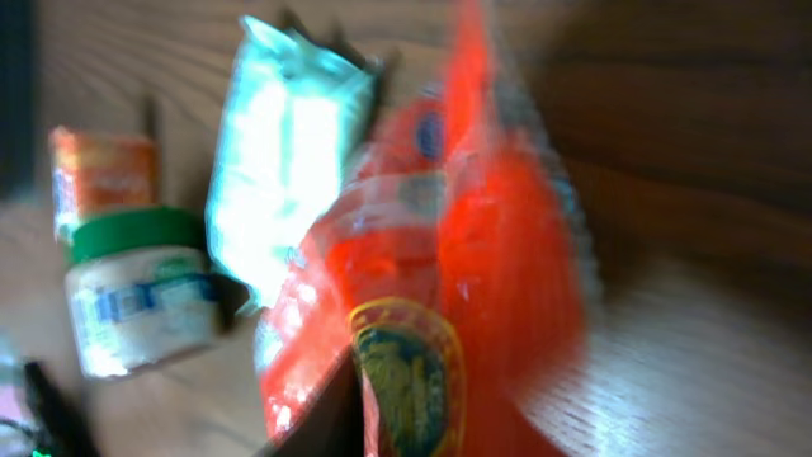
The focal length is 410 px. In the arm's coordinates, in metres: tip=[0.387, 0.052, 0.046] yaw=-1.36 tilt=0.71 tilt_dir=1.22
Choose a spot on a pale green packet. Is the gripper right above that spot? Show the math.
Pale green packet: pixel (300, 95)
Spot straight below the gripper: (504, 318)
Error right in the picture ≈ -0.078 m
Error up in the picture ≈ 0.081 m
Picture right, in the arm's axes = (cos(yaw), sin(yaw)) = (cos(-1.36), sin(-1.36)) = (0.209, -0.978)
Picture up, in the arm's axes = (-sin(yaw), cos(yaw)) = (0.978, 0.209)
Move = error right × picture right + error up × picture up = -0.078 × (0.209, -0.978) + 0.081 × (0.978, 0.209) = (0.063, 0.093) m
Goal = tip + move = (0.387, 0.052) + (0.063, 0.093) = (0.450, 0.145) m
Distance to move = √(0.063² + 0.093²) = 0.112 m
Lined up (within 0.02 m)? 0.112 ≥ 0.02, so no
